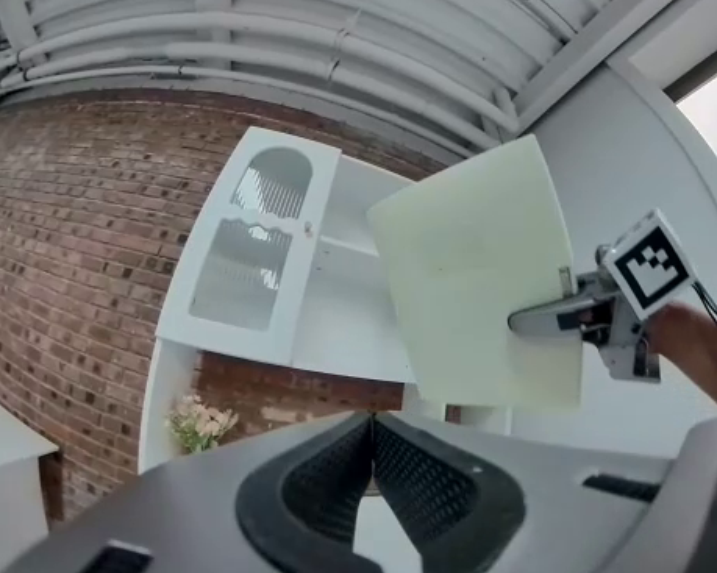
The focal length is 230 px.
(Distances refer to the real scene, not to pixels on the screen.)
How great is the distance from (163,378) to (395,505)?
0.574 m

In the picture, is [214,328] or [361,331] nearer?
[214,328]

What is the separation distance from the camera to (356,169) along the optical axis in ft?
2.382

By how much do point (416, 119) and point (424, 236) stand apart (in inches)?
47.55

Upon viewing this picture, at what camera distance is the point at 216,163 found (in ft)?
2.937

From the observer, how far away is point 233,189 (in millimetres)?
543

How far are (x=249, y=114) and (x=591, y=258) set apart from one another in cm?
174.0

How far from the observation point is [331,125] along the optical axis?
1.159 meters

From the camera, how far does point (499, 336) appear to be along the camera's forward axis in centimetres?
24.1

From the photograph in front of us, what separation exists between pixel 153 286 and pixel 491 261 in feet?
3.192

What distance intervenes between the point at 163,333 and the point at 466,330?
553 millimetres

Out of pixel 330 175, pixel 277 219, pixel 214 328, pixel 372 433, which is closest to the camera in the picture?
pixel 372 433

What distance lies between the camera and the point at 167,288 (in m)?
0.702

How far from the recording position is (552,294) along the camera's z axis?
19.7 cm

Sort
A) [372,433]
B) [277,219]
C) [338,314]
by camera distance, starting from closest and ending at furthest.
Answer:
[372,433] < [277,219] < [338,314]

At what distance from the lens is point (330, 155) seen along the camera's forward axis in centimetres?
65.9

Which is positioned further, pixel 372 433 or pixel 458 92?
pixel 458 92

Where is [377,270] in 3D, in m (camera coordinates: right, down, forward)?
(0.056, -0.048, 0.706)

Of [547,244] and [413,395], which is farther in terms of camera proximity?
[413,395]

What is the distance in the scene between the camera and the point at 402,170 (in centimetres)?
119.7

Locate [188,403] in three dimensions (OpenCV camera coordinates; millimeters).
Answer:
(-414, 275, 463)

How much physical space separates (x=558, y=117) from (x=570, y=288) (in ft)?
5.087

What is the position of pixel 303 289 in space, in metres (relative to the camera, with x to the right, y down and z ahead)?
(-0.121, 0.006, 0.516)
